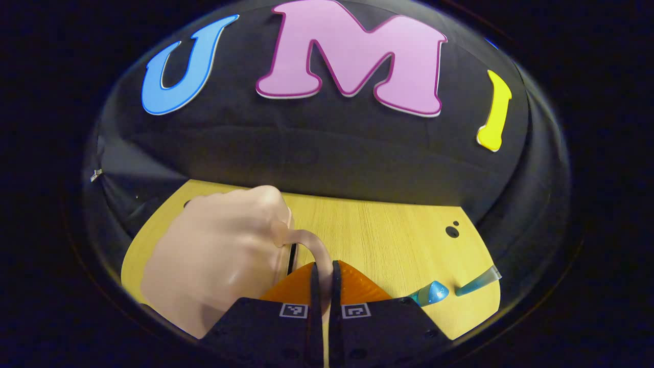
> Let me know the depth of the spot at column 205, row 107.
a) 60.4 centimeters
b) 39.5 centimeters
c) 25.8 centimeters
c)
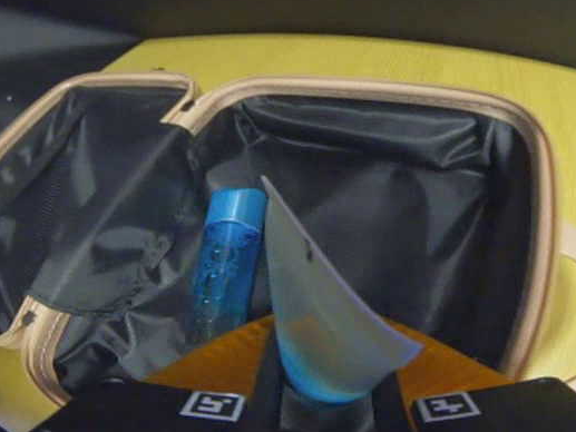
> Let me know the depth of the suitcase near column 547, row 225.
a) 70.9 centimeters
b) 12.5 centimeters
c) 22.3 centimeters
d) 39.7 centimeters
b)
